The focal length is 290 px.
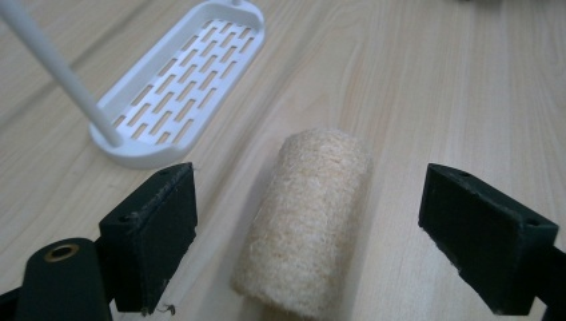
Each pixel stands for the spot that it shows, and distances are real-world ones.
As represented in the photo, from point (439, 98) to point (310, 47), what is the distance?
0.109 metres

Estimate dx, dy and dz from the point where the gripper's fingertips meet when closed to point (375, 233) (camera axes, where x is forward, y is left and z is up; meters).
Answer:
(0.048, -0.042, -0.033)

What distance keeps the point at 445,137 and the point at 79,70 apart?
276 mm

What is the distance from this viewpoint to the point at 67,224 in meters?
0.161

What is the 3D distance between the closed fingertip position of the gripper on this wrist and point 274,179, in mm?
26

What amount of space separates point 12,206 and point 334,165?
0.603ft

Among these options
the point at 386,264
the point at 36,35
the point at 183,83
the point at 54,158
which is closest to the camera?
the point at 36,35

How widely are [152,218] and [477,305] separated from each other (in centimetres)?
16.1

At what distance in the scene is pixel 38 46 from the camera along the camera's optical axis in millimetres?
112

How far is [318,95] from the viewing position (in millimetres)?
214

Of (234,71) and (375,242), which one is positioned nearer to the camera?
(375,242)

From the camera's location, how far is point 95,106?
145mm

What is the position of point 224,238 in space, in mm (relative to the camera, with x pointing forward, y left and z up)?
(159, 32, -43)

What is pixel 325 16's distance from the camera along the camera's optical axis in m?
0.265

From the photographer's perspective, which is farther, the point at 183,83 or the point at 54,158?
the point at 183,83

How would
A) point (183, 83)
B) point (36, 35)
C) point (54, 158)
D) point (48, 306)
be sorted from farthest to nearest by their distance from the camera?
point (183, 83) > point (54, 158) > point (36, 35) > point (48, 306)

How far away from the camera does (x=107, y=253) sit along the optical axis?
0.063 metres

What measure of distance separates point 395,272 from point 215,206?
0.105 metres

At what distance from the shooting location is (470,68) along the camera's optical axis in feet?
0.767

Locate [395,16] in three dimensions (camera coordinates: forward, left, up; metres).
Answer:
(0.268, -0.105, 0.134)

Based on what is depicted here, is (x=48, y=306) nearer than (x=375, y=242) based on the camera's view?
Yes

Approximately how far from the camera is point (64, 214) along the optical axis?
16.4 centimetres

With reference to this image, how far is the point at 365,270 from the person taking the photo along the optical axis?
15.2 centimetres

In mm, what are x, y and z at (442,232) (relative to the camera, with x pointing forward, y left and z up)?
(84, -47, -21)

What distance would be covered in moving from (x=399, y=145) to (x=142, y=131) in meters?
0.173

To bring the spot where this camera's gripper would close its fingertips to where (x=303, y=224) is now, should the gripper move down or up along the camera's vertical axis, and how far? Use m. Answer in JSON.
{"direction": "down", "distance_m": 0.018}

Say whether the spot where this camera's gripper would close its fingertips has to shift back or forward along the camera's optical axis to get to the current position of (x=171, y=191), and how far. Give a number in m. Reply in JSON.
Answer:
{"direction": "back", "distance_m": 0.036}
